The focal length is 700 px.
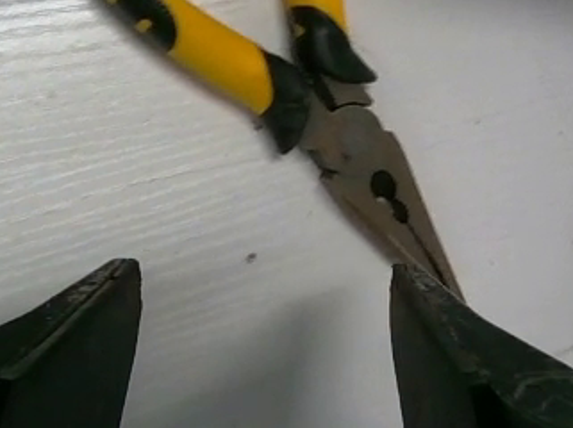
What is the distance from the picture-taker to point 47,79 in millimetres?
164

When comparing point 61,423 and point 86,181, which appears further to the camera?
point 86,181

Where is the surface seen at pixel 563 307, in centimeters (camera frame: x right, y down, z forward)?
(8.8, 3.0, 22.4)

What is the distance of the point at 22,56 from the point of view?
6.35 inches

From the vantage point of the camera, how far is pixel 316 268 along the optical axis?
192 millimetres

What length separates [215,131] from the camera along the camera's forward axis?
179mm

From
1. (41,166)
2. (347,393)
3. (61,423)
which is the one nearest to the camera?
(61,423)

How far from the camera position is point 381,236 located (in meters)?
0.19

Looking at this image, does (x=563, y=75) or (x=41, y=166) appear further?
(x=563, y=75)

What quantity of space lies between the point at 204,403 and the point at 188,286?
32mm

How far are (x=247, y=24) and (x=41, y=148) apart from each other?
6.0 cm

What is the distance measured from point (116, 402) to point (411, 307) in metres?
0.06

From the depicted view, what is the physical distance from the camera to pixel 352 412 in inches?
7.90

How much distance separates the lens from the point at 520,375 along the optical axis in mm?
86

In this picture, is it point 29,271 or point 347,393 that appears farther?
point 347,393

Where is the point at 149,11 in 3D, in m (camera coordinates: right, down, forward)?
(-0.031, -0.046, 0.157)

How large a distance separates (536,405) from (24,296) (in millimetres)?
128

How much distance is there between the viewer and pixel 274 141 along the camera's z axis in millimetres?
184

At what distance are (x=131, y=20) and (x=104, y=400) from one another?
0.09m

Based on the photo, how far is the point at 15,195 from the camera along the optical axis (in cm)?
16.4

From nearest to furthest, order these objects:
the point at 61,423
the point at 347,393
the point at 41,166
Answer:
the point at 61,423, the point at 41,166, the point at 347,393

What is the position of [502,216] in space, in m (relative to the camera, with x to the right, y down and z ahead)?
(0.065, 0.001, 0.212)

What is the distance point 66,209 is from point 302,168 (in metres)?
0.06
